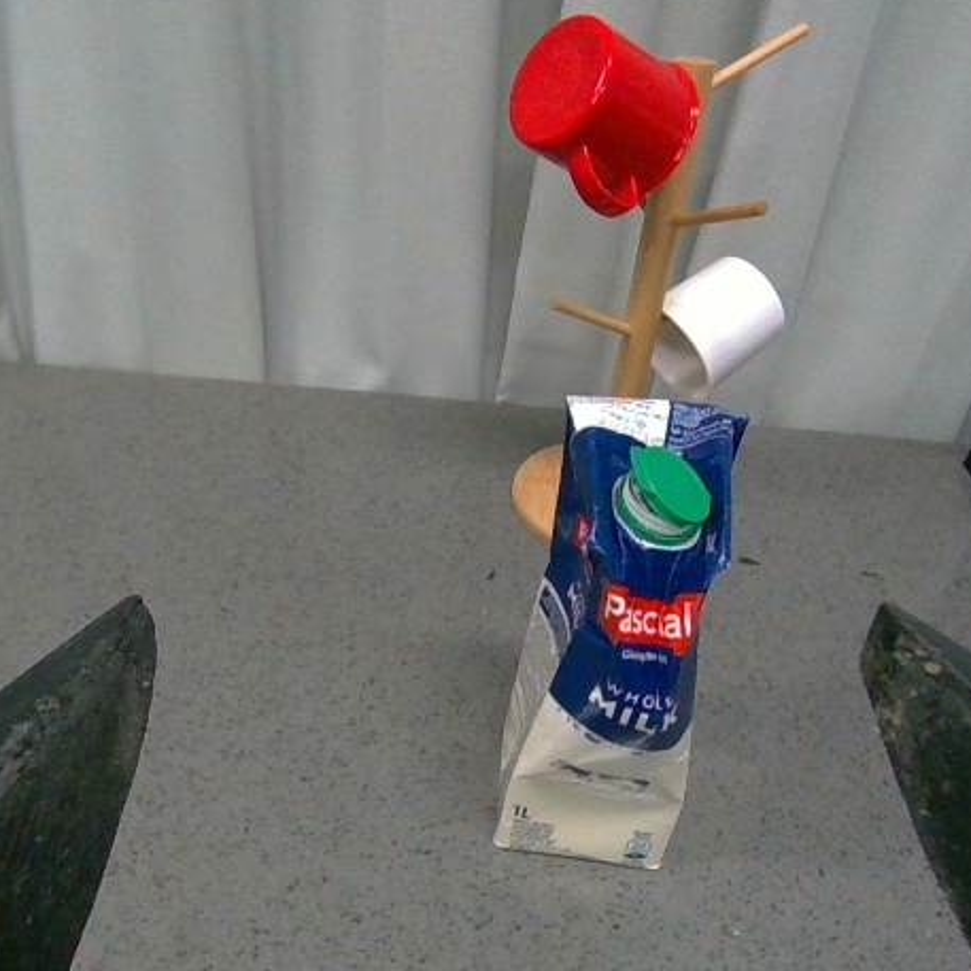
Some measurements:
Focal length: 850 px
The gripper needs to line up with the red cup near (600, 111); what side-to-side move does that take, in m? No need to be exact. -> 0.07 m to the right.
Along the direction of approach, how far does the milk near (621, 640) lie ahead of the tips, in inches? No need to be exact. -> 5 in.
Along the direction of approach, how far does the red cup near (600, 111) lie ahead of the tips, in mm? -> 350 mm.
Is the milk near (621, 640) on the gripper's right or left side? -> Right.
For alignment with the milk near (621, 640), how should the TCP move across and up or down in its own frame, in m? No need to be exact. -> 0.06 m to the right and 0.12 m down.
